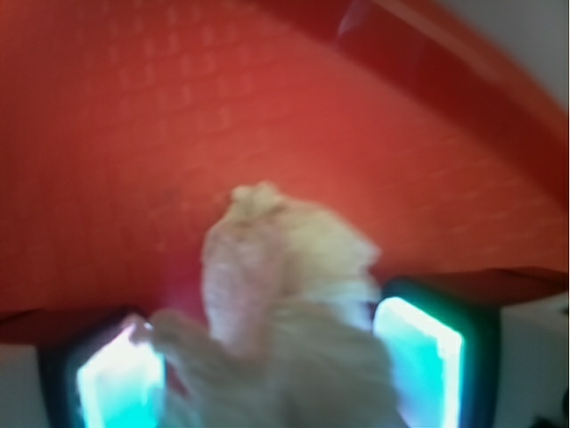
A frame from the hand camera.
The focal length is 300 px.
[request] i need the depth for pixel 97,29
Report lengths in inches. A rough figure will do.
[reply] About 3in.
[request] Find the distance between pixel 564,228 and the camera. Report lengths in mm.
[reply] About 90mm.
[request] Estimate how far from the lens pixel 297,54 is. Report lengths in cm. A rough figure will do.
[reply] About 8cm.
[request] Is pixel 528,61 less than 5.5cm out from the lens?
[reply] No.
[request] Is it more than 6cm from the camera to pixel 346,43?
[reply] Yes.
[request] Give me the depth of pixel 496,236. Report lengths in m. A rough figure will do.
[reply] About 0.09m.
